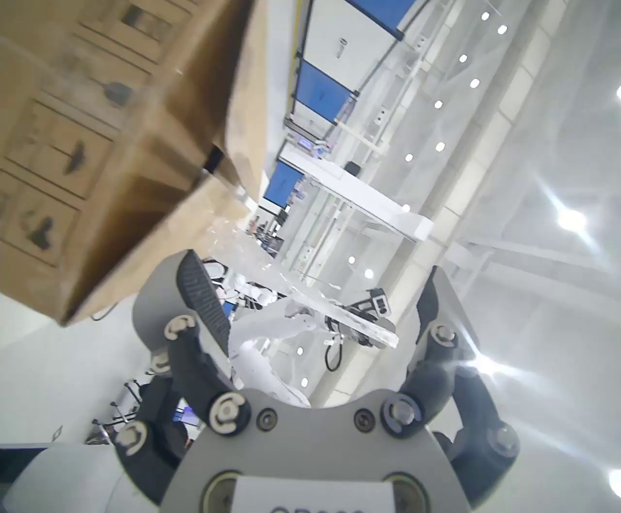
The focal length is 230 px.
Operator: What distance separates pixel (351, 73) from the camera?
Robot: 2.97 m
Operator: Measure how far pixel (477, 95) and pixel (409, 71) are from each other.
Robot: 1.53 m
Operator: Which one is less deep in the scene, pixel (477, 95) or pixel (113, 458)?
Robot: pixel (113, 458)
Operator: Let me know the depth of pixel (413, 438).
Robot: 0.06 m
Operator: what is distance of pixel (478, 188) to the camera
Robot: 4.85 m
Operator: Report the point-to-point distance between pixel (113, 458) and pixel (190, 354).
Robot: 0.64 m
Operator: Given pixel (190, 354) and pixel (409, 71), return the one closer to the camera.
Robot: pixel (190, 354)
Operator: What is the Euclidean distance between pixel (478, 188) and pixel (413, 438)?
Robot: 6.09 m
